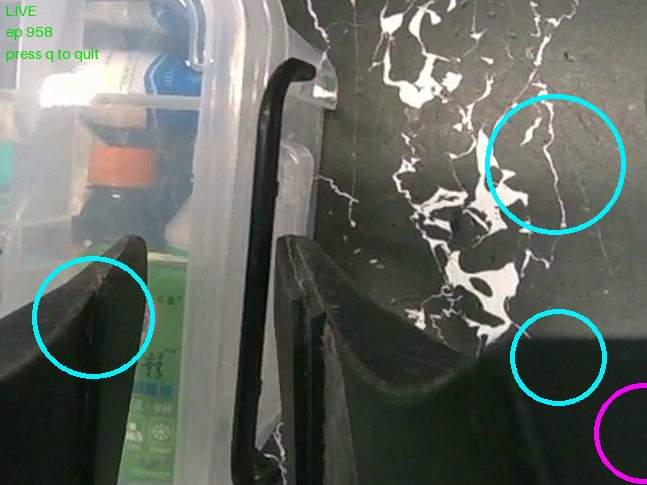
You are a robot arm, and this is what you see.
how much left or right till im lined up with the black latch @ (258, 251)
0.011 m right

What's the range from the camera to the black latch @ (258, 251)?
0.152 m

